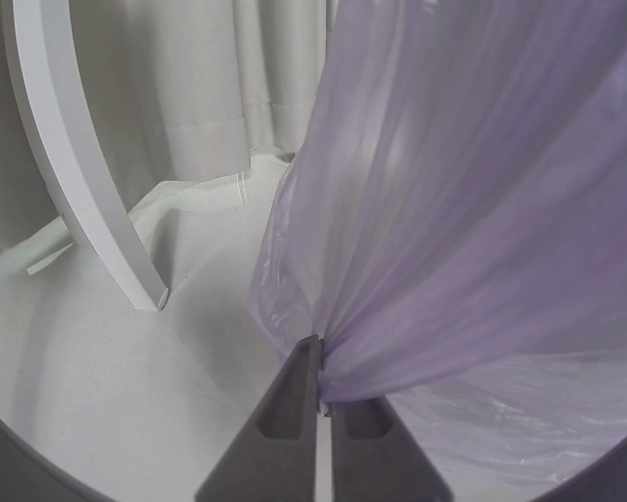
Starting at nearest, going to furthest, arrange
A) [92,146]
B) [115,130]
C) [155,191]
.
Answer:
[92,146] → [115,130] → [155,191]

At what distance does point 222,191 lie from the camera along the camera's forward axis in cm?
36.2

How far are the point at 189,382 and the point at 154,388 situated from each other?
0.091ft

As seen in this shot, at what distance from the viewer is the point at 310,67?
31.1 centimetres

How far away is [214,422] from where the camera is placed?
0.479 ft

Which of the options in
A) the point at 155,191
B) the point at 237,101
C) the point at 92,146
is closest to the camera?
the point at 92,146

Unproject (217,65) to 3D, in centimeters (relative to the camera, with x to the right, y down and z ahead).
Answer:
(-12.1, -22.3, 24.2)

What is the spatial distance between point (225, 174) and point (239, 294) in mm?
197

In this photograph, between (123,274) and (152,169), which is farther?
(152,169)

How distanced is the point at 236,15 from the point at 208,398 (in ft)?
1.513

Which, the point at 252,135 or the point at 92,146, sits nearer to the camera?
the point at 92,146

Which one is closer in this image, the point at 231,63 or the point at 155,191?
the point at 231,63

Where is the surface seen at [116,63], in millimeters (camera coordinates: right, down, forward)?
(-238, -209, 193)

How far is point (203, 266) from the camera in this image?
0.815 ft

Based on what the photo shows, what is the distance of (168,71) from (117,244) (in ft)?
0.767

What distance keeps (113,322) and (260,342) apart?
0.140m

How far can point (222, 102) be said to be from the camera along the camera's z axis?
0.274 meters

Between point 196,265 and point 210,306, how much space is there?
5.8 centimetres

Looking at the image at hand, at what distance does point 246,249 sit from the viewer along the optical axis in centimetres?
26.9

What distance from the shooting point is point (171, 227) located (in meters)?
0.297

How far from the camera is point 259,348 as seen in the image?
188mm

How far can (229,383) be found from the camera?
16.7 centimetres

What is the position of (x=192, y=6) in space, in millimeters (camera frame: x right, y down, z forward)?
(-145, -274, 183)
